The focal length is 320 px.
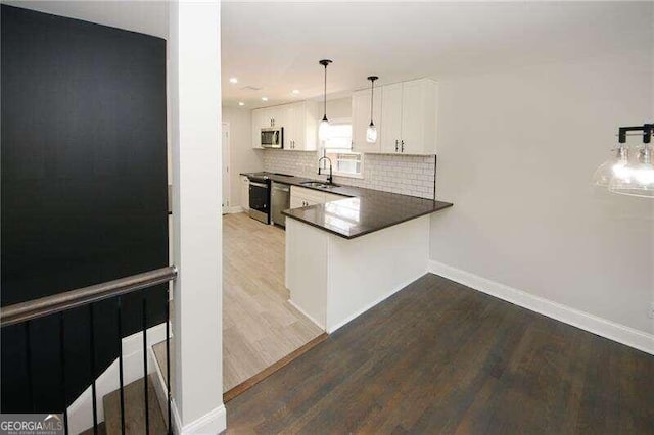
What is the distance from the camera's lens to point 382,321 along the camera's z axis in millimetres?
2957

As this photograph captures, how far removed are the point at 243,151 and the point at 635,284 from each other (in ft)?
21.9

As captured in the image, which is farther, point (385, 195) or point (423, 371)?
point (385, 195)

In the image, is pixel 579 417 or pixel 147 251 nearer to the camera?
pixel 579 417

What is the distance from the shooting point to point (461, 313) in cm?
310

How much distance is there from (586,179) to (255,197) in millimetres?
5289

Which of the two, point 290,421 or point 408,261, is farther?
point 408,261

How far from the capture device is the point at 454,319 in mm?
3004

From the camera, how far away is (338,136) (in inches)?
217

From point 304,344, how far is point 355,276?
763 millimetres

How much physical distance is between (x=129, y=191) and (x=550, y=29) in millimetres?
3143

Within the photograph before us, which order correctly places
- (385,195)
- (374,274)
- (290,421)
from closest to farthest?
(290,421)
(374,274)
(385,195)

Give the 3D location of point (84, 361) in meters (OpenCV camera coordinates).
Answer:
(-1.78, 1.06, 2.36)

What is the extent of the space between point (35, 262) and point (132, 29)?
5.55 ft

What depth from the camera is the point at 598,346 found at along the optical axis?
2.64 metres

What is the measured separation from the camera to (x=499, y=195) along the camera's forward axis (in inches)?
133

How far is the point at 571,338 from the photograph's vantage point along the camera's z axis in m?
2.74

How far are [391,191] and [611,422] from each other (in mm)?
3145

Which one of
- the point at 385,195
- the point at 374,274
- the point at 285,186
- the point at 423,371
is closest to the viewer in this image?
the point at 423,371

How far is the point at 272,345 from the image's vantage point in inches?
99.3

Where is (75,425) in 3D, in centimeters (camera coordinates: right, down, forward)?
(-185, 153, 236)

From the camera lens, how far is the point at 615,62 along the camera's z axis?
2.57 m

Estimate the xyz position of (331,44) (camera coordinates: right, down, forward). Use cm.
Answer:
(4, -137, 254)
